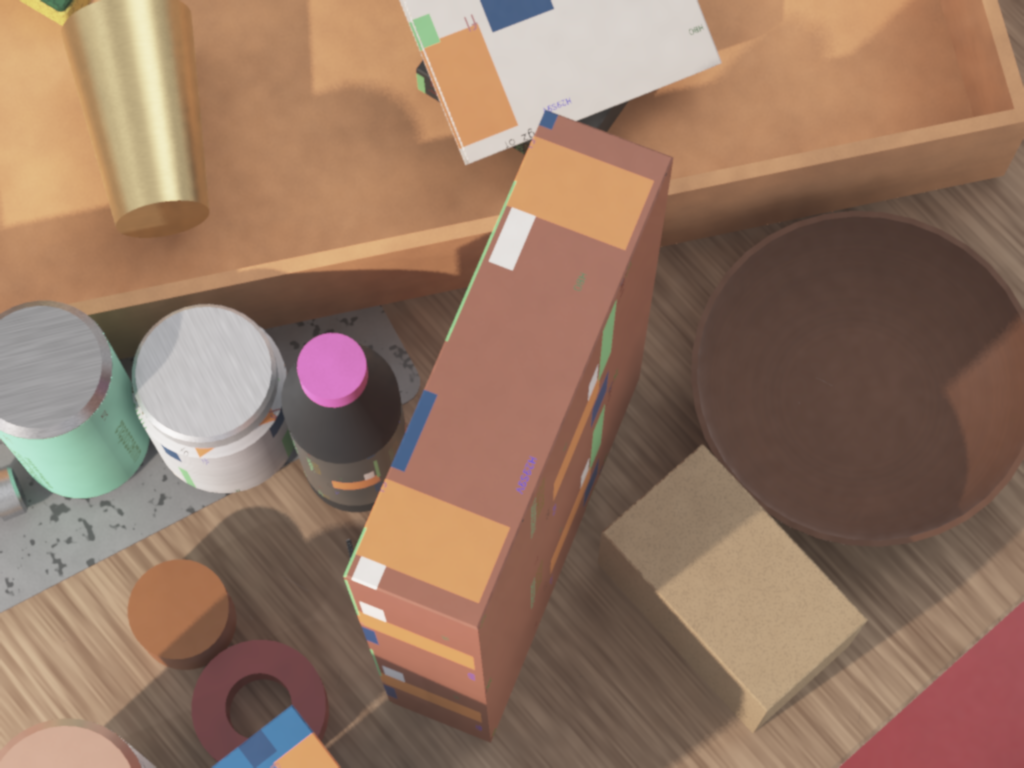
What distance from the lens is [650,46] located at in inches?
47.87

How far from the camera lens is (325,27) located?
4.133 feet

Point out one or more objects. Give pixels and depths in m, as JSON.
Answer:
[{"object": "bottle", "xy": [343, 419], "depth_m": 1.061}, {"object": "box", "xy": [728, 588], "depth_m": 1.106}]

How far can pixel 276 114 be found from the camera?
1.246 meters

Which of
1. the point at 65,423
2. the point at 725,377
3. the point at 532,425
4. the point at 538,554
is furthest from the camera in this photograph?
the point at 725,377

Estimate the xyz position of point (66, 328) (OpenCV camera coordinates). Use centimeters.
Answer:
(-20.3, -2.5, 108.9)

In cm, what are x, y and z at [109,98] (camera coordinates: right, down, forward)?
(-19.9, -14.2, 118.5)

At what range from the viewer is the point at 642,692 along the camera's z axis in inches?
45.85

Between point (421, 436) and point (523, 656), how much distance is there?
288 millimetres

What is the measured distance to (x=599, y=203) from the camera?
91.4cm

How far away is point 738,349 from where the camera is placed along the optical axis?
3.929 ft

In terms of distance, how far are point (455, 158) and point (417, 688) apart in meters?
0.300

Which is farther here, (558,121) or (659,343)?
(659,343)

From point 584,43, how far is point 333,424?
0.871ft

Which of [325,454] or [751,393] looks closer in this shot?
[325,454]

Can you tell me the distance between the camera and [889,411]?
1.199 m

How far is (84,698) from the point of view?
116.6 centimetres

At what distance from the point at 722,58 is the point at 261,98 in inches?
9.53
